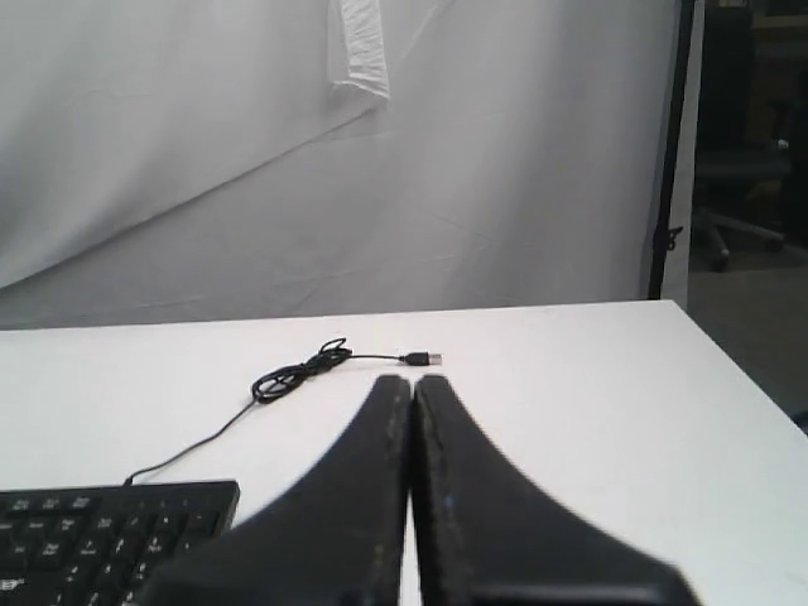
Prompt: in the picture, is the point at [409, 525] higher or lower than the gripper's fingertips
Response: Lower

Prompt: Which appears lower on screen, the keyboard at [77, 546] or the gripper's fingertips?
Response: The keyboard at [77, 546]

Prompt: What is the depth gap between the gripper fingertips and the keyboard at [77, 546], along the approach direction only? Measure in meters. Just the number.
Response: 0.18

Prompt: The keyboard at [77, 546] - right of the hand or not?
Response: No

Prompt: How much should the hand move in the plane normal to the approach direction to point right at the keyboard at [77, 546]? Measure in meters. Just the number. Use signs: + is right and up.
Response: -0.19, -0.20

